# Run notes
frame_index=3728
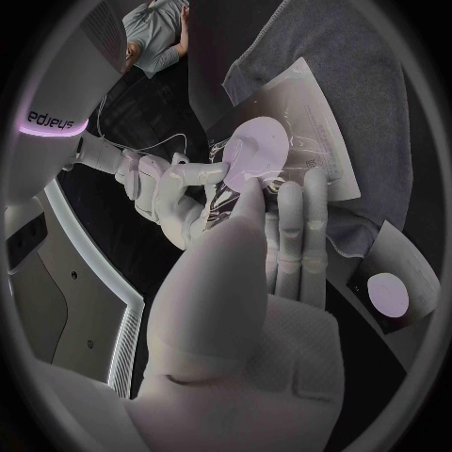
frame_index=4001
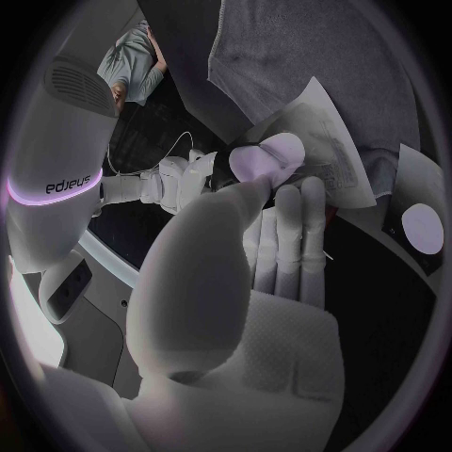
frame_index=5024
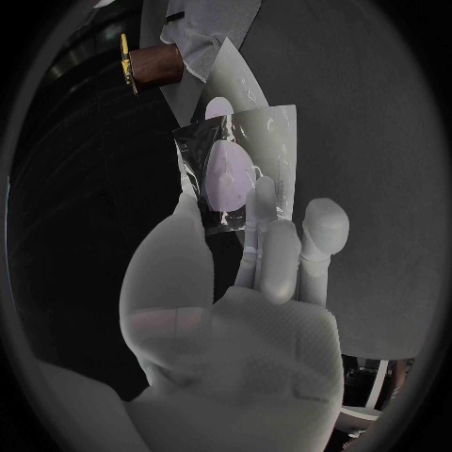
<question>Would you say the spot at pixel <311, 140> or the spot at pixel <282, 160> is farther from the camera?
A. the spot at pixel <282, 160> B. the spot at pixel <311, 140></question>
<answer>A. the spot at pixel <282, 160></answer>
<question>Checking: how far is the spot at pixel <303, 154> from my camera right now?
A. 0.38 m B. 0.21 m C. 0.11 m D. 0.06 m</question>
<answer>C. 0.11 m</answer>
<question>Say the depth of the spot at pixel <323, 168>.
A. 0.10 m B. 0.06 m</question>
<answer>A. 0.10 m</answer>
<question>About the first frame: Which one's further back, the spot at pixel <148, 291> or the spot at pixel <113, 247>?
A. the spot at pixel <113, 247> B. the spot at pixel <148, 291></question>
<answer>B. the spot at pixel <148, 291></answer>
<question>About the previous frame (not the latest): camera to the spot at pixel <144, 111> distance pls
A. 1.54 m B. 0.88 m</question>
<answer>B. 0.88 m</answer>
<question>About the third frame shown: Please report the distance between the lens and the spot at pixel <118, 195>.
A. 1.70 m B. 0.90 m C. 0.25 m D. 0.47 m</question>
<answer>D. 0.47 m</answer>
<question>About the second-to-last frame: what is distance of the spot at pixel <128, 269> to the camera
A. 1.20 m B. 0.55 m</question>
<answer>A. 1.20 m</answer>
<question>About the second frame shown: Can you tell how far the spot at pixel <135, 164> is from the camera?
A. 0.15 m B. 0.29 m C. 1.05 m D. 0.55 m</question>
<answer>C. 1.05 m</answer>
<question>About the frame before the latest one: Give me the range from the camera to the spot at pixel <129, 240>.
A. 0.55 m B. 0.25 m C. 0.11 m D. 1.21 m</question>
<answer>D. 1.21 m</answer>
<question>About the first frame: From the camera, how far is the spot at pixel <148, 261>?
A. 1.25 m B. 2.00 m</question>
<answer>A. 1.25 m</answer>
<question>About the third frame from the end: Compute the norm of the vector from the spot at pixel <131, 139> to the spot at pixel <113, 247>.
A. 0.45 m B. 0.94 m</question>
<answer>B. 0.94 m</answer>
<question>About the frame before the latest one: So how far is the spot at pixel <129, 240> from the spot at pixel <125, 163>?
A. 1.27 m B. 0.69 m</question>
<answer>B. 0.69 m</answer>
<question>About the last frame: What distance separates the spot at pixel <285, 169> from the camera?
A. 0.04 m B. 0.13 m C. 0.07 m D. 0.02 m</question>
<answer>B. 0.13 m</answer>
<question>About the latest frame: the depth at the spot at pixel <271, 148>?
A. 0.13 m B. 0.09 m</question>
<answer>A. 0.13 m</answer>
